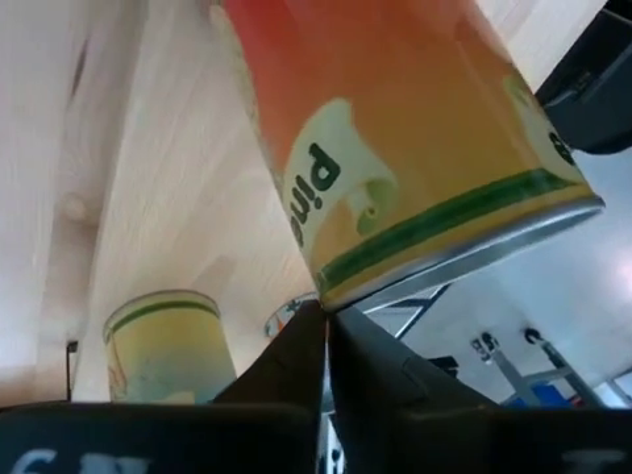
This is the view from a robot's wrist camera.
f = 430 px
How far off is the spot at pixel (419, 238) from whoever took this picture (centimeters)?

7.7 cm

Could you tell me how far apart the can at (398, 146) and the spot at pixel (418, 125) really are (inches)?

0.2 in

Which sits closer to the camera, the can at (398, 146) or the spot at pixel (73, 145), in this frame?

the can at (398, 146)

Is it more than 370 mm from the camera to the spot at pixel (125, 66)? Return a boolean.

false

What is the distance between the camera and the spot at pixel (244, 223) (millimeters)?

214 mm

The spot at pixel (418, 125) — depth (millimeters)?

80 mm

